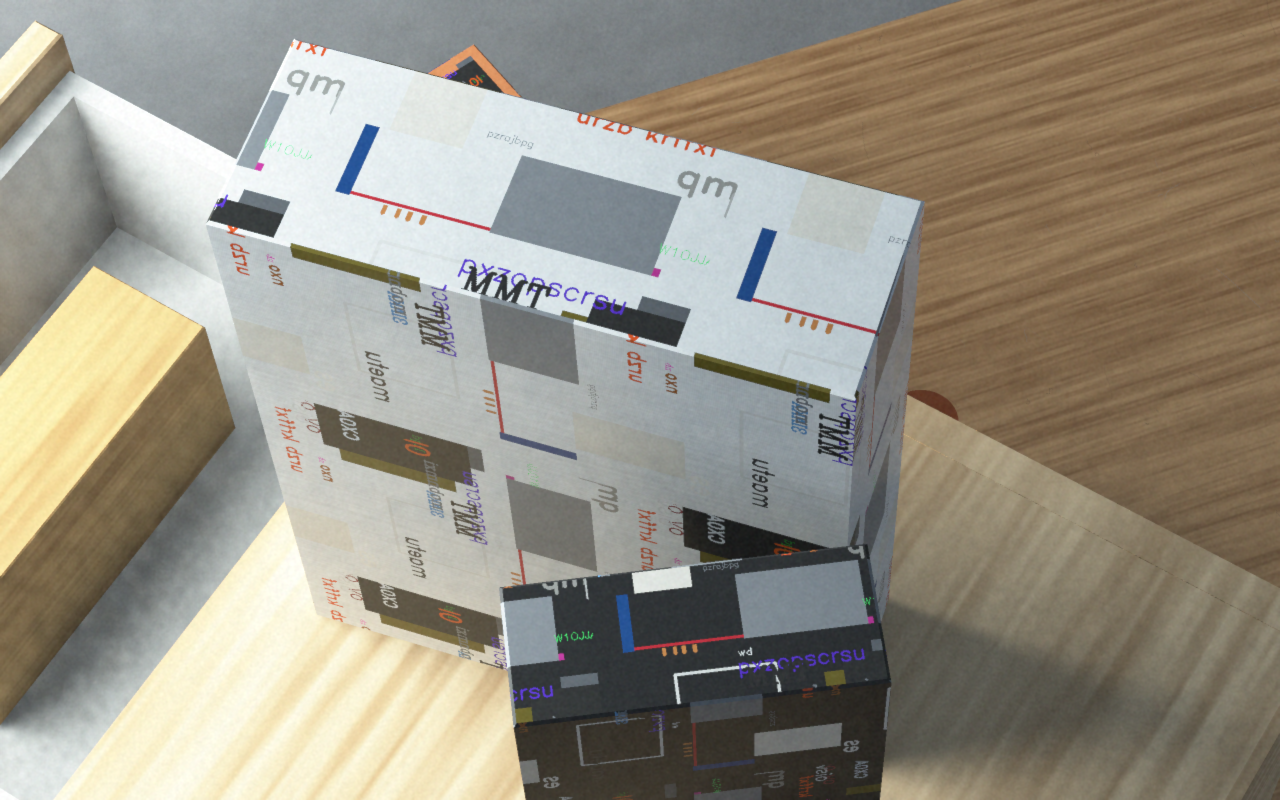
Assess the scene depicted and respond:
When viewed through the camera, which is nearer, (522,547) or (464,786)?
(522,547)

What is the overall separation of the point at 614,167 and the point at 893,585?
23.1cm

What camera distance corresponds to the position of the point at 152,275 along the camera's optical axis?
1.120m

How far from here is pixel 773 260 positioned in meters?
0.718

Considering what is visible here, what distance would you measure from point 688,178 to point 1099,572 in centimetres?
24.9

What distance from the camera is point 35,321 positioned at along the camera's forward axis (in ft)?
3.642

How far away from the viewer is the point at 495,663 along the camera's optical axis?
0.903 metres

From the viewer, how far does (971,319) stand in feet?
4.593

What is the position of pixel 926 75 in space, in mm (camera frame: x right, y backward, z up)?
(139, -1469, 158)

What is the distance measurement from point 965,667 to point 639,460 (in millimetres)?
183

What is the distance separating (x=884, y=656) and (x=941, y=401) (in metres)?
0.527

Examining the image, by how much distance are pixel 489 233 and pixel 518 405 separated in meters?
0.052

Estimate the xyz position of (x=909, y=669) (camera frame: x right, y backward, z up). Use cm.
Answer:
(8.0, -90.2, -8.0)

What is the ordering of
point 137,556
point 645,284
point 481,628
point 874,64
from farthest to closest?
point 874,64
point 137,556
point 481,628
point 645,284

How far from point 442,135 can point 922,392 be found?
53.0 cm

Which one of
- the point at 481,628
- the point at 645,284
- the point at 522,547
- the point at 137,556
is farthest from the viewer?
the point at 137,556

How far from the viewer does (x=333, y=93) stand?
2.447ft

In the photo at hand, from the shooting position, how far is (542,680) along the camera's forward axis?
71.6 centimetres

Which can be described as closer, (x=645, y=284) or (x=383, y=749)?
(x=645, y=284)

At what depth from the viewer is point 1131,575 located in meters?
0.915

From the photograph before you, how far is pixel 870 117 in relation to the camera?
1.458 m

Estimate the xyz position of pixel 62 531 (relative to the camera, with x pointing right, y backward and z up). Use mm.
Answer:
(-191, -1003, -44)

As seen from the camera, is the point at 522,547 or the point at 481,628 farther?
the point at 481,628
